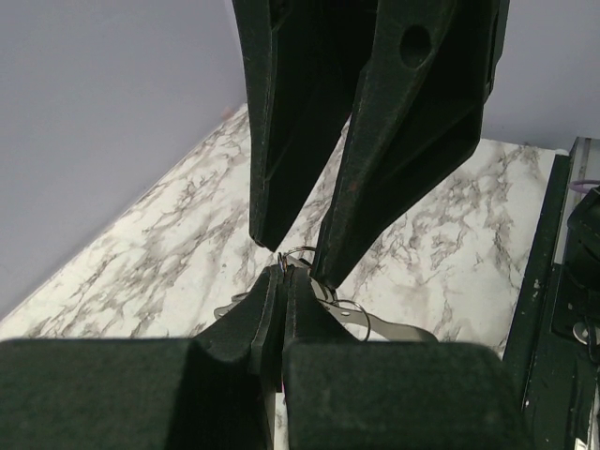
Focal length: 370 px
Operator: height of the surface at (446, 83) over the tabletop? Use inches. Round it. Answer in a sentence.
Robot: It's 16in up.
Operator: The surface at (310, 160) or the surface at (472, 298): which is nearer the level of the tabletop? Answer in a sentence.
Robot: The surface at (472, 298) is lower.
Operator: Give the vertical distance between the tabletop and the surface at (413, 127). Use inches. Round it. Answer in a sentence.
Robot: Its height is 15in.
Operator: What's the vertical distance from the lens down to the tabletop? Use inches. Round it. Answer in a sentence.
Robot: It's 18in up.
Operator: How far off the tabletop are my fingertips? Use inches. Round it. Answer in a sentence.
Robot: The tips are 14in up.
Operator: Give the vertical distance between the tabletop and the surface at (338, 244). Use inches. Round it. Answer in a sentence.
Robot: It's 15in up.
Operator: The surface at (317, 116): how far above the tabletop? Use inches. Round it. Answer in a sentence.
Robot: It's 15in up.
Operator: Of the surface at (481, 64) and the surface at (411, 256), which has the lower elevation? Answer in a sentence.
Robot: It's the surface at (411, 256).
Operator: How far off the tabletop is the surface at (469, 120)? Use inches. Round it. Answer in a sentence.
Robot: Its height is 15in.
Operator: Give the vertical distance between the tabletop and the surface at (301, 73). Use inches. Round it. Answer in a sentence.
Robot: It's 16in up.
